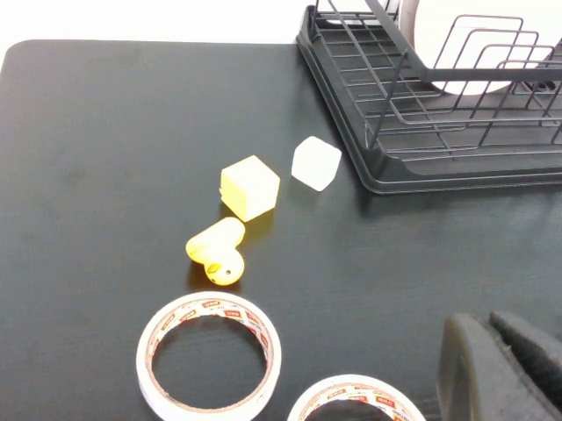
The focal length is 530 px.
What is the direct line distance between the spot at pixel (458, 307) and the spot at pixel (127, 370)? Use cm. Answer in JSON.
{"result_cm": 25.4}
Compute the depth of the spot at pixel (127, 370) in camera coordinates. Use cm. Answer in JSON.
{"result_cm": 35.2}
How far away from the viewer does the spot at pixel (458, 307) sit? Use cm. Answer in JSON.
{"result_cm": 42.3}
